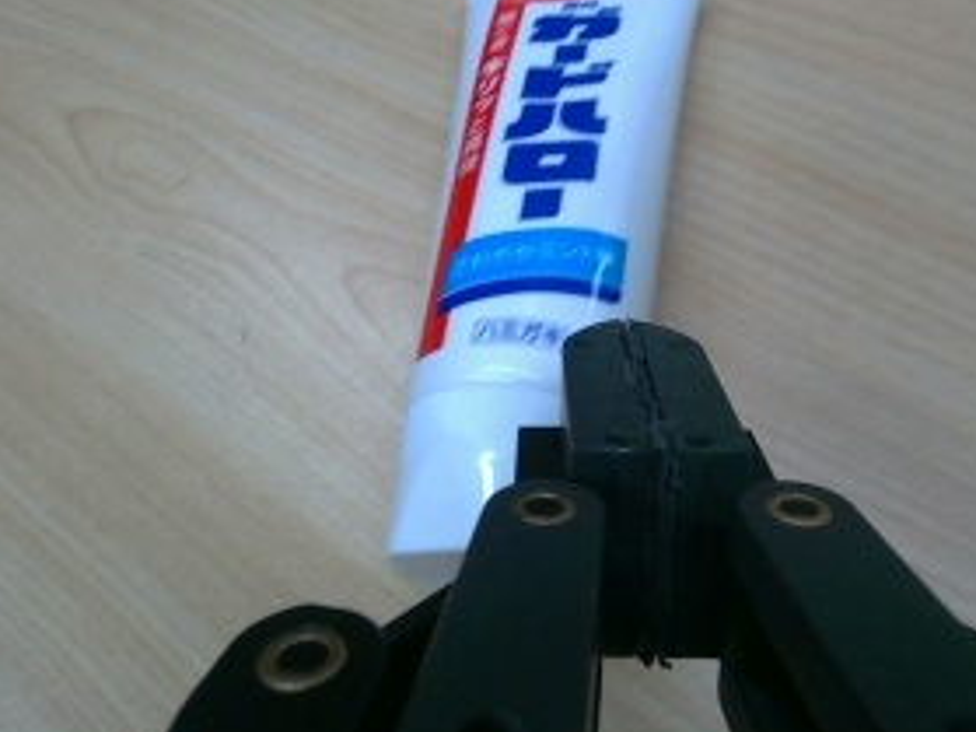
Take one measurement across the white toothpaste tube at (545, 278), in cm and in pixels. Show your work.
Actual size ≈ 4.1 cm
Opposite edges: (435, 262), (653, 294)
Size in the image = √((653 - 435)² + (294 - 262)²) = 220 px
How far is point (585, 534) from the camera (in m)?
0.07
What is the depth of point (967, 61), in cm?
18.5
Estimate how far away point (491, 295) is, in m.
0.14
